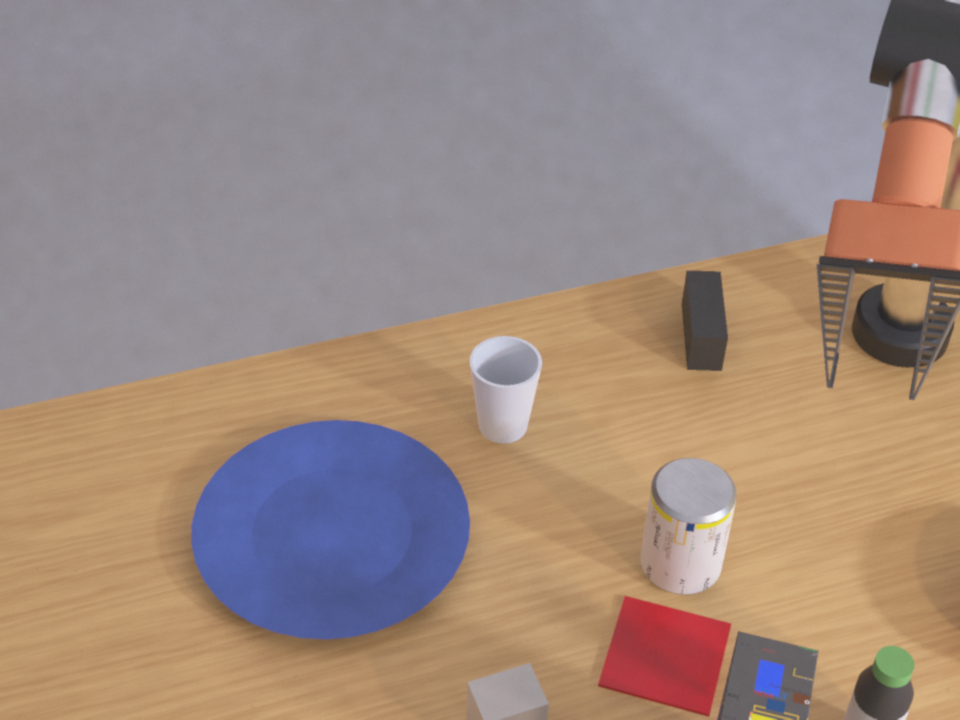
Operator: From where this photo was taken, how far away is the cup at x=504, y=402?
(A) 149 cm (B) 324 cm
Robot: A
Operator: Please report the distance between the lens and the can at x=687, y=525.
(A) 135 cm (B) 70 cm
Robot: A
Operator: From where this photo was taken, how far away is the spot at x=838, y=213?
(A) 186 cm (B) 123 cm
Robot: B
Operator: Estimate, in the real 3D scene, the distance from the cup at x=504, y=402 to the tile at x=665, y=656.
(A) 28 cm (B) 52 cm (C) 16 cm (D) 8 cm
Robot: A
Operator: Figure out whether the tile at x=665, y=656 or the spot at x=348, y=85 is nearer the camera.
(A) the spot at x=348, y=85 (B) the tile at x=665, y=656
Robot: B
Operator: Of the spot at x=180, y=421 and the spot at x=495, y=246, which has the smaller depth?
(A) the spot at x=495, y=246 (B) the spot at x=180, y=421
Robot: B
